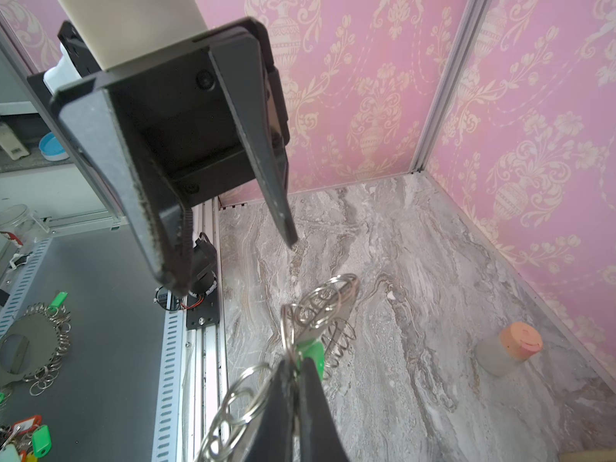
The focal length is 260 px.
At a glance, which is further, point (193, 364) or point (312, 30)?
point (312, 30)

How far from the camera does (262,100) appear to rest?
9.6 cm

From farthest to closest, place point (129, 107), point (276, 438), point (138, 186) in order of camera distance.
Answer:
1. point (129, 107)
2. point (138, 186)
3. point (276, 438)

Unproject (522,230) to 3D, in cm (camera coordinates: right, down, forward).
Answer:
(52.7, -0.1, 66.7)

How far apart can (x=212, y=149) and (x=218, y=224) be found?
652 mm

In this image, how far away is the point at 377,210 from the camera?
80.8 centimetres

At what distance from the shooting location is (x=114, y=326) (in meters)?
0.559

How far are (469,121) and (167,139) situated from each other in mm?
863

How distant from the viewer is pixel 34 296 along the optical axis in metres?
0.594

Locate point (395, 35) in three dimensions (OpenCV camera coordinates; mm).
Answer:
(220, -463, 659)

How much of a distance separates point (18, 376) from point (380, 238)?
2.752 feet

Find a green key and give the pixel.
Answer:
(311, 353)

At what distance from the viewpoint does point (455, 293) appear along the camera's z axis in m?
0.638

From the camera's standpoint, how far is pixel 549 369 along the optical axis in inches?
21.30

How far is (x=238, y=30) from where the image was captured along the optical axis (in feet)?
0.361

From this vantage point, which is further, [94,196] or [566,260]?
[94,196]

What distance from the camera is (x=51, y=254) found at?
66.9 cm

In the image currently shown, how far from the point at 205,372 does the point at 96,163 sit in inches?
20.89
